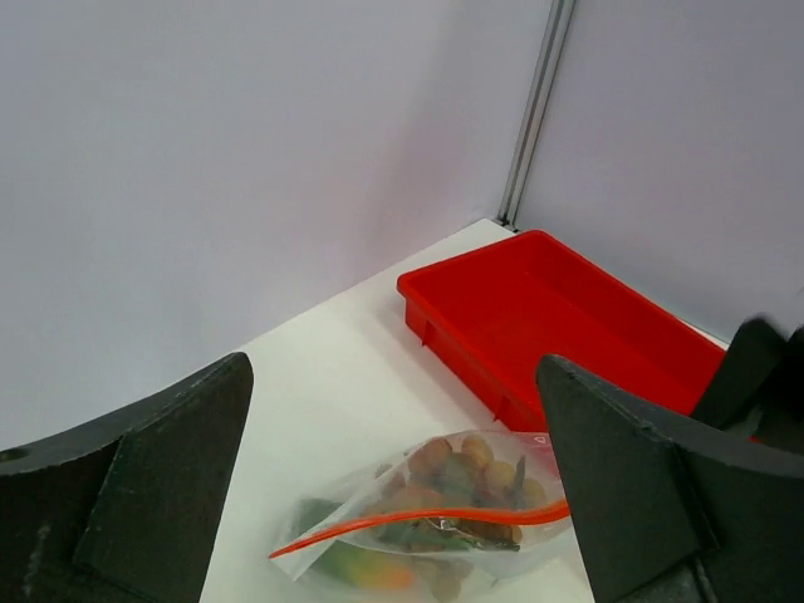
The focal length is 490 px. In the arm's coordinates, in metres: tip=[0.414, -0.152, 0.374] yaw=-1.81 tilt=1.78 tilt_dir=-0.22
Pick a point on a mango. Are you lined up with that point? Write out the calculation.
Mango: pixel (378, 577)
Spot straight below the gripper: below the image
Offset right in the image ≈ 0.011 m
Offset up in the image ≈ 0.090 m
Image right, in the arm's axes = (cos(yaw), sin(yaw)) = (cos(-1.81), sin(-1.81)) = (-0.237, -0.972)
Image up, in the arm's axes = (-sin(yaw), cos(yaw)) = (0.972, -0.237)
Move = offset right * image right + offset up * image up = 0.011 * (-0.237, -0.972) + 0.090 * (0.972, -0.237) = (0.085, -0.032) m
Goal = tip + move = (0.414, -0.152) + (0.085, -0.032) = (0.499, -0.184) m
Length of the move = sqrt(0.085^2 + (-0.032)^2) = 0.091 m
Lined up (within 0.02 m)? 0.091 >= 0.02, so no
